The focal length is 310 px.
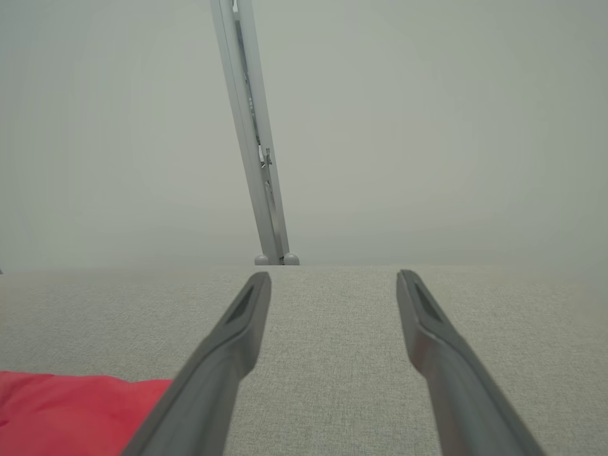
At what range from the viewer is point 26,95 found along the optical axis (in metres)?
0.770

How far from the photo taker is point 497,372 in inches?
9.92

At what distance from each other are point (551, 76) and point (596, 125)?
0.400 ft

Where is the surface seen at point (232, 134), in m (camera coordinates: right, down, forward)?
(-0.152, -0.198, 0.699)

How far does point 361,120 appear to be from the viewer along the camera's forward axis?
2.059 ft

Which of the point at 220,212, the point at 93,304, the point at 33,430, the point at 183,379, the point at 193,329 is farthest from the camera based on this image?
the point at 220,212

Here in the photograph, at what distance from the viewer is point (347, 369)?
0.888 feet

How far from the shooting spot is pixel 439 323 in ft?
0.251

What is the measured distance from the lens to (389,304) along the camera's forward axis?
35.8cm

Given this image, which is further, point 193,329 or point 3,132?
point 3,132

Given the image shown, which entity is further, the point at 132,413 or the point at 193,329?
the point at 193,329

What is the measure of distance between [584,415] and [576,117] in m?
0.537

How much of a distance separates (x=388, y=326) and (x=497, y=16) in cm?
54.1

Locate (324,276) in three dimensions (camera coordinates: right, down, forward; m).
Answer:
(0.029, 0.069, 0.442)

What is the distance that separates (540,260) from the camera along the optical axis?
0.636 m

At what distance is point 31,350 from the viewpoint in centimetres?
35.1

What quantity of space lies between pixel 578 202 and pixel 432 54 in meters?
0.407

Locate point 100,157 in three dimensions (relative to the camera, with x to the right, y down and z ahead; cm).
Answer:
(-48.3, -16.7, 79.3)

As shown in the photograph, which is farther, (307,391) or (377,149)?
(377,149)

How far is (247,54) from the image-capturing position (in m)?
0.637

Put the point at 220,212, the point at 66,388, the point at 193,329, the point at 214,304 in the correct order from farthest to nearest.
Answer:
the point at 220,212, the point at 214,304, the point at 193,329, the point at 66,388

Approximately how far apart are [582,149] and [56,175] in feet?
3.875

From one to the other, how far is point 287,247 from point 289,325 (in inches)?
18.10
